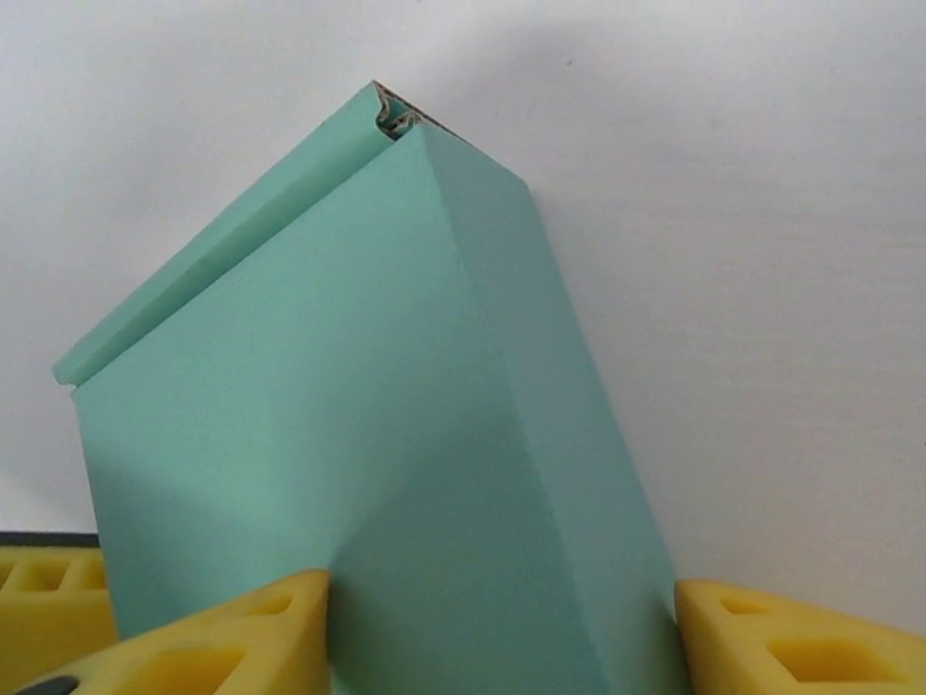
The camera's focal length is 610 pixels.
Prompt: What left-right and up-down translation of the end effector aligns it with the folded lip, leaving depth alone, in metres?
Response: Left by 0.049 m, then up by 0.046 m.

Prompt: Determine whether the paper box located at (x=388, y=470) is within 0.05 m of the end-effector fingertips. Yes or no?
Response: Yes.

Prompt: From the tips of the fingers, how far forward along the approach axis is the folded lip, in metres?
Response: 0.032 m.

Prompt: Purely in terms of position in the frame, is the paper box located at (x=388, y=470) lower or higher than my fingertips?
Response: Higher.

